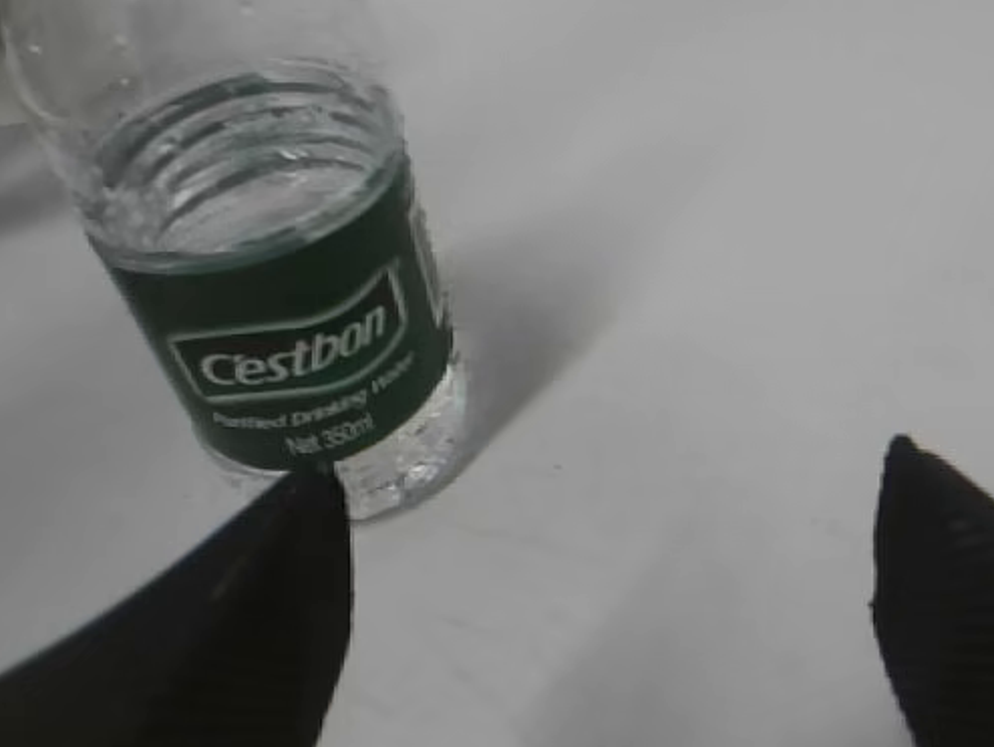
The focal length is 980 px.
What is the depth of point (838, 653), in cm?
19.8
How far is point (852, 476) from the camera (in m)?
0.23
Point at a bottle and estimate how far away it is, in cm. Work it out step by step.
Position in the image: (244, 176)
Edge pixels: (81, 221), (400, 127)
Span in pixels = sqrt((400 - 81)^2 + (221 - 127)^2) = 333 px
True span ≈ 5.9 cm
Distance = focal length * true span / span in pixels = 980 * 5.9 / 333 = 17.4 cm
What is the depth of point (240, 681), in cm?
9.0
